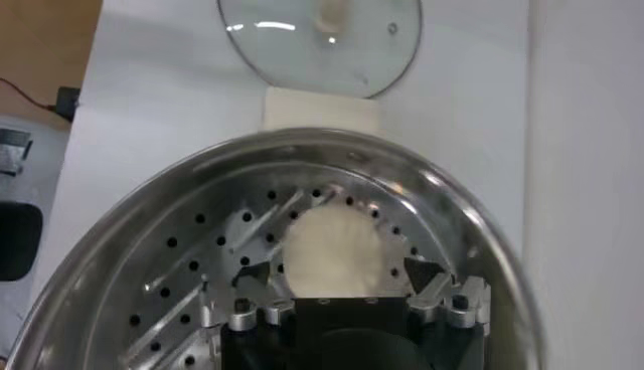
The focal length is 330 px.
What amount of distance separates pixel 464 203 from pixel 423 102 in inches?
11.25

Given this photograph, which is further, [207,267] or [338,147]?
[207,267]

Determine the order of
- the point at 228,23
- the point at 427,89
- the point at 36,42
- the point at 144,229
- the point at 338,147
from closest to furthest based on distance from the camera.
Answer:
1. the point at 338,147
2. the point at 144,229
3. the point at 228,23
4. the point at 427,89
5. the point at 36,42

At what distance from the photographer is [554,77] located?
19.20 inches

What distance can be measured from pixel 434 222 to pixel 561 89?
38.5cm

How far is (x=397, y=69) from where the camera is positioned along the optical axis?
0.454 meters

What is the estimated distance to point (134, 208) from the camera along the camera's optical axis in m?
0.167

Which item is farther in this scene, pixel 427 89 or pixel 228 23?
pixel 427 89

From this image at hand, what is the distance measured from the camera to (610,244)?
38.8 cm

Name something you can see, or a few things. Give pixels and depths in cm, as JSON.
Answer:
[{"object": "tray", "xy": [180, 271], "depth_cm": 23.0}]

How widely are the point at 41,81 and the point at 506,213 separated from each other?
1306 mm

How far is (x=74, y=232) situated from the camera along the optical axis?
0.347 metres

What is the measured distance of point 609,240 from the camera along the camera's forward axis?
1.278ft

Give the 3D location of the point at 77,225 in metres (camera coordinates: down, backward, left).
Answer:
(0.037, -0.349, 0.262)

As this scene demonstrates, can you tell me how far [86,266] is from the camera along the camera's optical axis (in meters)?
0.165

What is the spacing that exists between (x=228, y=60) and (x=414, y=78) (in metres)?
0.251

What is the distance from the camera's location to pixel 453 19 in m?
0.497

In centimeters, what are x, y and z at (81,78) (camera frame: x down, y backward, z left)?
(-35.4, -103.3, 76.8)
